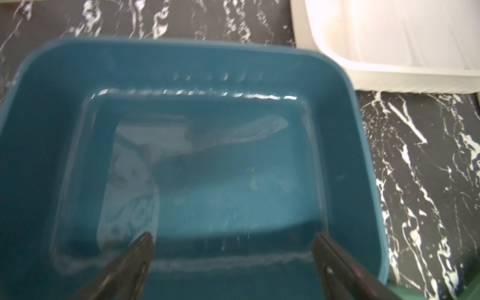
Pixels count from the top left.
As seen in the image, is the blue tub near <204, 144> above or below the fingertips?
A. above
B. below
A
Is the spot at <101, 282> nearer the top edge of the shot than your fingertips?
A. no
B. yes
A
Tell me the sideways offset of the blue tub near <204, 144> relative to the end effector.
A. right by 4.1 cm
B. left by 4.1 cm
B
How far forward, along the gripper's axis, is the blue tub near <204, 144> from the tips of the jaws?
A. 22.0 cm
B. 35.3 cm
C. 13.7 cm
C
